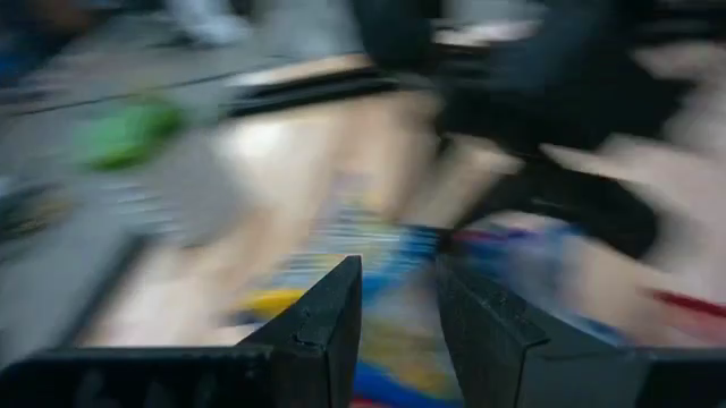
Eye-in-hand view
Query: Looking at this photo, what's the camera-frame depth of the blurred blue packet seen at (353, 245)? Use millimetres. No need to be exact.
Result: 389
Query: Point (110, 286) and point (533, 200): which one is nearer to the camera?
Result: point (533, 200)
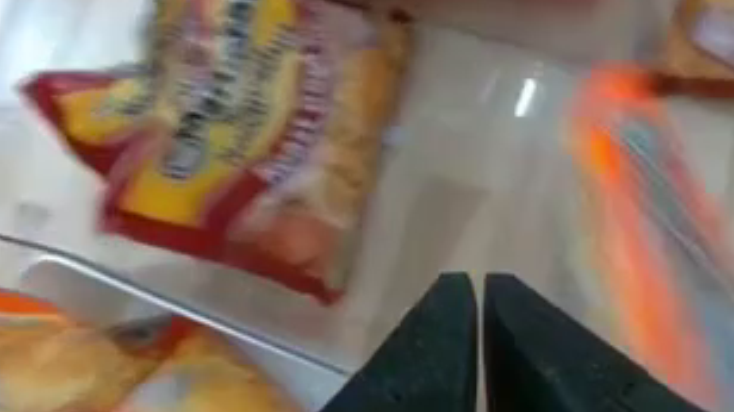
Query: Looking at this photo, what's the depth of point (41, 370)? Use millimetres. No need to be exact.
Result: 316
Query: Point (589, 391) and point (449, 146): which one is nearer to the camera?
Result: point (589, 391)
